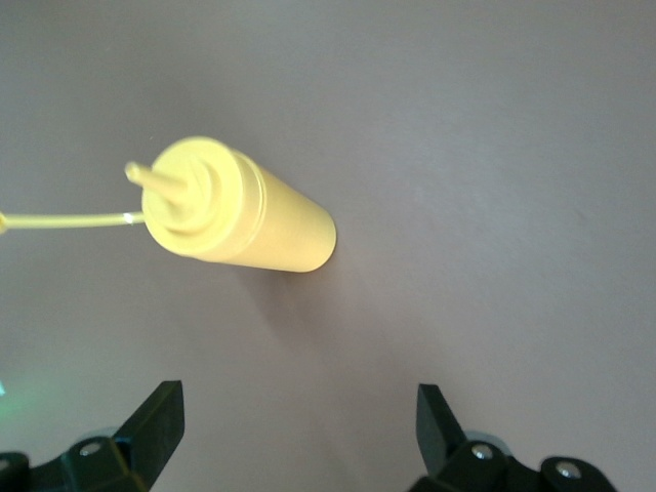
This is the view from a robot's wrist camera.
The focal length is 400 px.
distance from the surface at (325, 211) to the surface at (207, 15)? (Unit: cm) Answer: Around 26.0 centimetres.
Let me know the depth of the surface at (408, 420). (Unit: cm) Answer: Close to 31.4 centimetres.
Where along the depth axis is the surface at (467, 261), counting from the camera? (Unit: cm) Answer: About 31.4 centimetres.
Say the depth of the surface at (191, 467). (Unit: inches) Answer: 14.3 inches.
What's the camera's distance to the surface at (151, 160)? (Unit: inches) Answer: The camera is 16.3 inches from the surface at (151, 160).
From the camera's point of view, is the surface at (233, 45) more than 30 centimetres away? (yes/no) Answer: Yes.
